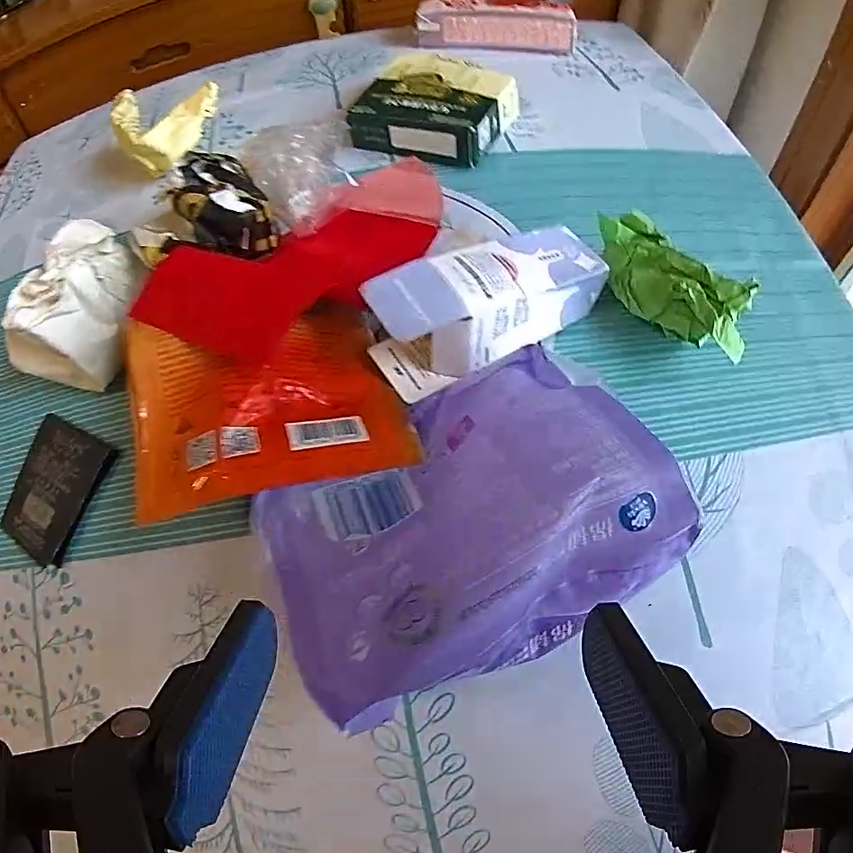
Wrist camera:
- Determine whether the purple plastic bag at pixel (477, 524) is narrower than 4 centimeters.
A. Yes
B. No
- B. No
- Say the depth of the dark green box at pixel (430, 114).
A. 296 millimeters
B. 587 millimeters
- A. 296 millimeters
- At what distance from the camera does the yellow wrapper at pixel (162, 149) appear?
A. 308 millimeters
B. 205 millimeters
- A. 308 millimeters
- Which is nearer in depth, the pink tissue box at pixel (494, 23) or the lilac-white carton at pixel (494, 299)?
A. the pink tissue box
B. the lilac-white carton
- B. the lilac-white carton
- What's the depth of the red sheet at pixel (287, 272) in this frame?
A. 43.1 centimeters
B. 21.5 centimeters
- B. 21.5 centimeters
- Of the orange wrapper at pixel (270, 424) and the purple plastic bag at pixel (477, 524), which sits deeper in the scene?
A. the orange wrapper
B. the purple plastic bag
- A. the orange wrapper
